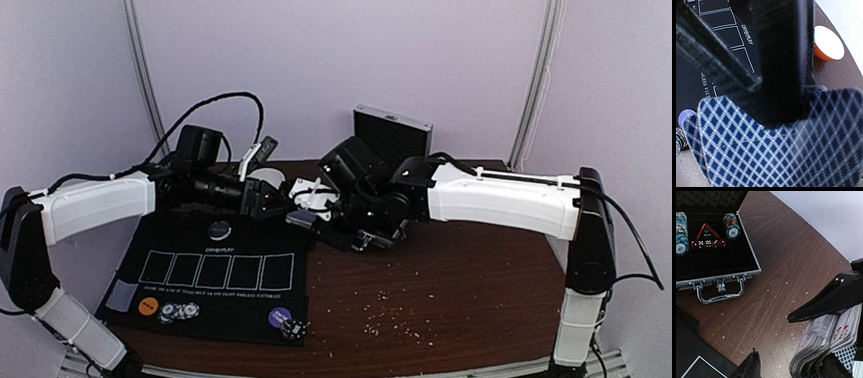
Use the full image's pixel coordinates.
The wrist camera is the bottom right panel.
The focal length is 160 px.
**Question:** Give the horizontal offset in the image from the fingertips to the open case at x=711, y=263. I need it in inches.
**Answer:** left 7.0 inches

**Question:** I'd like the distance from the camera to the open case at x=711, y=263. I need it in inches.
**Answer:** 12.4 inches

